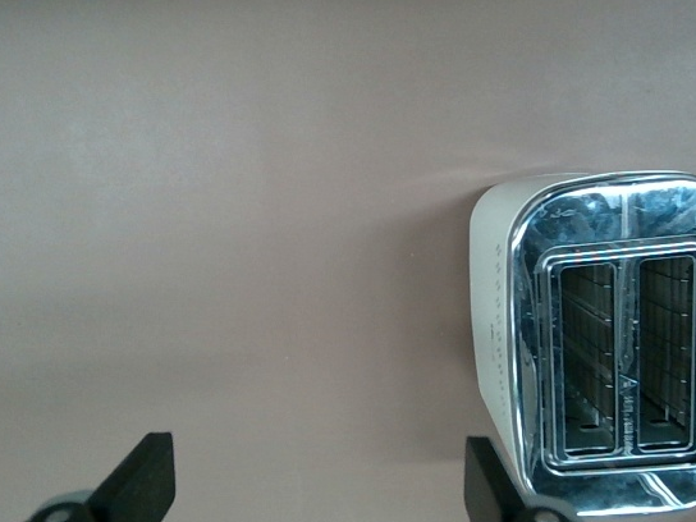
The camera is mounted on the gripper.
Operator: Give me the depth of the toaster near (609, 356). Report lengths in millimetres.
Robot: 346 mm
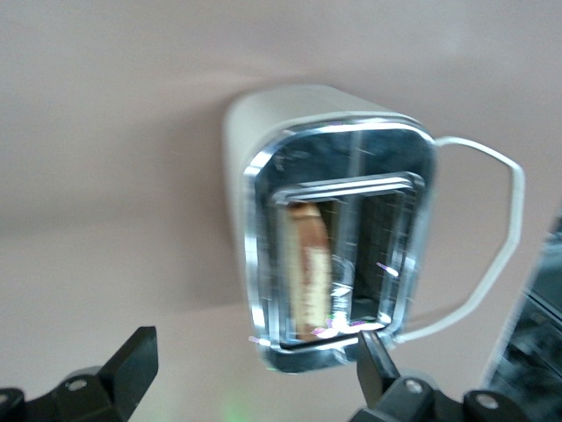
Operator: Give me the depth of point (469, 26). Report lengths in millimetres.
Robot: 402 mm
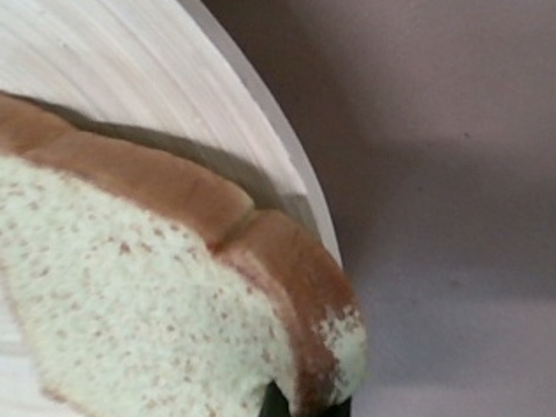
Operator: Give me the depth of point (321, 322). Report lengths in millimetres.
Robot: 141 mm
